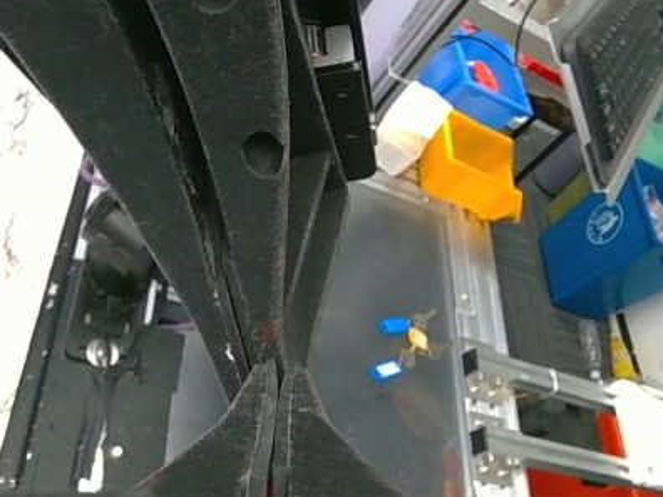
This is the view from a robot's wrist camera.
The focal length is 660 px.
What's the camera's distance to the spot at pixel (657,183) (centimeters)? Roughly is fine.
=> 239 centimeters
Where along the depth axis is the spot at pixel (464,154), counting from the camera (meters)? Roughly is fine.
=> 1.06 meters
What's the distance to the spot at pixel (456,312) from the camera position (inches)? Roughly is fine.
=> 36 inches
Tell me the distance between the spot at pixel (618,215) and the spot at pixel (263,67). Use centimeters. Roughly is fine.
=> 238 centimeters
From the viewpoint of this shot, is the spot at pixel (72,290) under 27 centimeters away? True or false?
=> false
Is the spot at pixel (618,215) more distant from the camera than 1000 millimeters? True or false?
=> true
